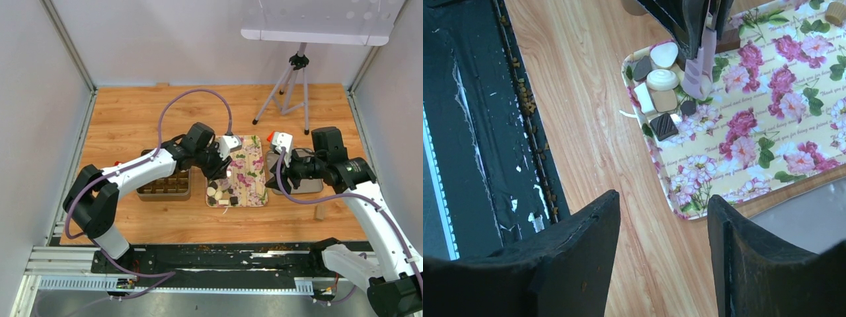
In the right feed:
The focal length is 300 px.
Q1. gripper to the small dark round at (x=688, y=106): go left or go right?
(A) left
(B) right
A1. B

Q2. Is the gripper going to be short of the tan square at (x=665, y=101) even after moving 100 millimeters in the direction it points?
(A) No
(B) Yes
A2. B

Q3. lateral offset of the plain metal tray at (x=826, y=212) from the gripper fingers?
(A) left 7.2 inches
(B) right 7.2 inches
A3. B

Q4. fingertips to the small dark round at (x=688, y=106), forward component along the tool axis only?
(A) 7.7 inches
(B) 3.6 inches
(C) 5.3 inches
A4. A

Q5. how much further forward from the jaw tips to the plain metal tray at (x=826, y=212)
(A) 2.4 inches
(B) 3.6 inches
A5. B

